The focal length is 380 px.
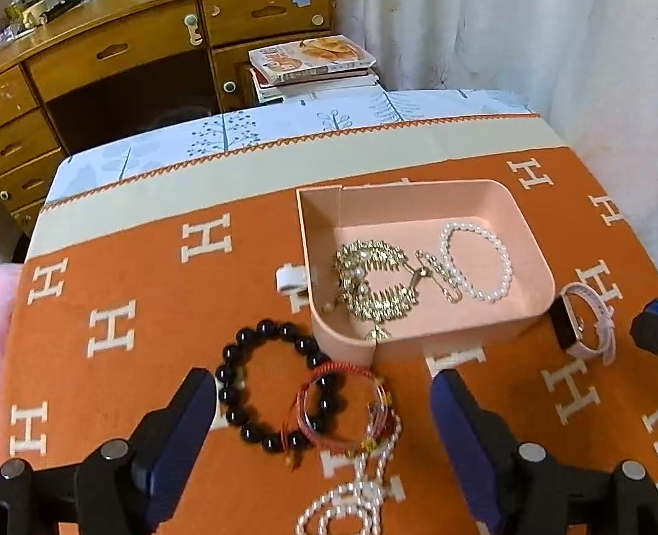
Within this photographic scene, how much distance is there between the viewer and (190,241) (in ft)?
1.066

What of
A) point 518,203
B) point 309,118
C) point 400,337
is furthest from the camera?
point 309,118

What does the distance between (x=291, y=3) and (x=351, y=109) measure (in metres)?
0.625

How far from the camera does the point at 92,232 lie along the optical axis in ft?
1.096

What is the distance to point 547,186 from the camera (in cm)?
36.7

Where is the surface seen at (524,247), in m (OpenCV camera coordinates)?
(0.158, -0.017, 0.278)

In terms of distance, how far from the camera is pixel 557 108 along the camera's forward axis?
16.84 inches

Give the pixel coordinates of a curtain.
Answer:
[628, 15]

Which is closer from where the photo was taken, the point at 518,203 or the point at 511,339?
the point at 511,339

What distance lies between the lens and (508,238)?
301 millimetres

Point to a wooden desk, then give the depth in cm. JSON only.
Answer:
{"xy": [123, 47], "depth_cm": 74.8}

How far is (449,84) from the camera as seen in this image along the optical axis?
62.1 cm

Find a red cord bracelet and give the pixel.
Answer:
[339, 403]

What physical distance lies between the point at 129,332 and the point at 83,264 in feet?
0.339

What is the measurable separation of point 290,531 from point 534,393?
19.8 centimetres

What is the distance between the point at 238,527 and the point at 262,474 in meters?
0.041

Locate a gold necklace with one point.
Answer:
(370, 275)

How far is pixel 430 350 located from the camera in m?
0.247

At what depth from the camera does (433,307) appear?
0.929 feet

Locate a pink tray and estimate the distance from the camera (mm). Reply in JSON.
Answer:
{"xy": [470, 206], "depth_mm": 324}

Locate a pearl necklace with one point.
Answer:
(352, 519)

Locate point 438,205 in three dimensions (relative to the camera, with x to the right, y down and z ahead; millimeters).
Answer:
(95, -55, 319)
